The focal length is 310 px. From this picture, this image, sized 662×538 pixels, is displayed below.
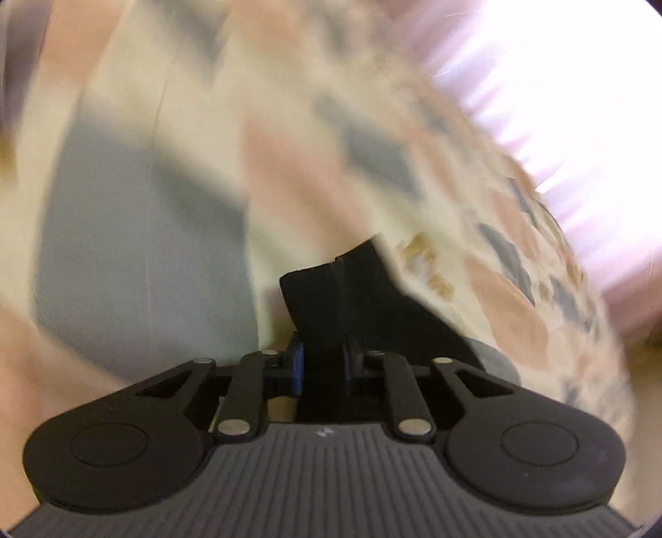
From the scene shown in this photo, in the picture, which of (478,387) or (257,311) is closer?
(478,387)

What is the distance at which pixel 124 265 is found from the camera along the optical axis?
5.05 inches

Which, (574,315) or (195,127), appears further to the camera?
(574,315)

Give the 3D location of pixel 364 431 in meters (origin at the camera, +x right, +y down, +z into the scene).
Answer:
(0.008, 0.036, 0.060)

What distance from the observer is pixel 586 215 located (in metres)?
1.107

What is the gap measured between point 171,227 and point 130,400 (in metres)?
0.109

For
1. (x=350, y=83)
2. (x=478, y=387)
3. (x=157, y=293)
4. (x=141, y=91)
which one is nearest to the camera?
(x=478, y=387)

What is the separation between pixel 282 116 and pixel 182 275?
18.0 centimetres

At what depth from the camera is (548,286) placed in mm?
487

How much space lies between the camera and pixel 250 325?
16.0 centimetres

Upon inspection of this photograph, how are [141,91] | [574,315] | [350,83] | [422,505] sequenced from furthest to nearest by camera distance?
1. [574,315]
2. [350,83]
3. [141,91]
4. [422,505]

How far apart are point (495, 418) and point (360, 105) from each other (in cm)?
38.3

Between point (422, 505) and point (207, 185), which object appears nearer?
point (422, 505)

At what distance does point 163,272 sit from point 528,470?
0.526 ft

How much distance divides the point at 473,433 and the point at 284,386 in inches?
2.43

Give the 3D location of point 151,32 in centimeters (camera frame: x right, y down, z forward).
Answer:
(-15.3, -20.4, 18.0)

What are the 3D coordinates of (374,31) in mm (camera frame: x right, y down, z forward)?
(118, -560, 585)

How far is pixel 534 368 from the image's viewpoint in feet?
0.948

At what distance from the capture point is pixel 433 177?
1.253ft

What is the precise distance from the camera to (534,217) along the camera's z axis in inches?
24.20

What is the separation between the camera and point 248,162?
20.4 cm

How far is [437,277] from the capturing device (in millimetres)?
280

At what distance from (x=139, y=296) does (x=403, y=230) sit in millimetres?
229
